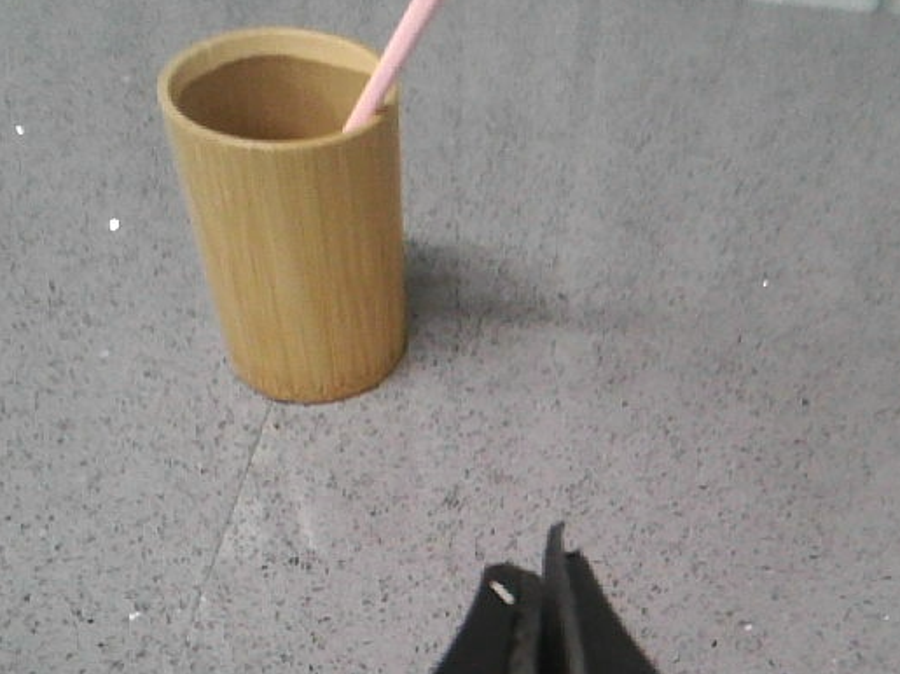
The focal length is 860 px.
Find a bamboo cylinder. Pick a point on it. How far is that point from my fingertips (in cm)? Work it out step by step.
Where the fingertips would meet: at (544, 627), depth ≈ 11.7 cm
Bamboo cylinder: at (292, 198), depth ≈ 29.4 cm
Ahead = object depth − fingertip depth = 29.4 − 11.7 = 17.7 cm
Right of the fingertips ≈ -8.1 cm
Down from the fingertips ≈ -9.8 cm
Distance = √(ahead² + right² + down²) = √(17.7² + (-8.1)² + (-9.8)²) = 21.8 cm
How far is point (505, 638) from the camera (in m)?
0.091
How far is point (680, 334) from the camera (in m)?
0.421
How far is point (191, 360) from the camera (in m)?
0.389
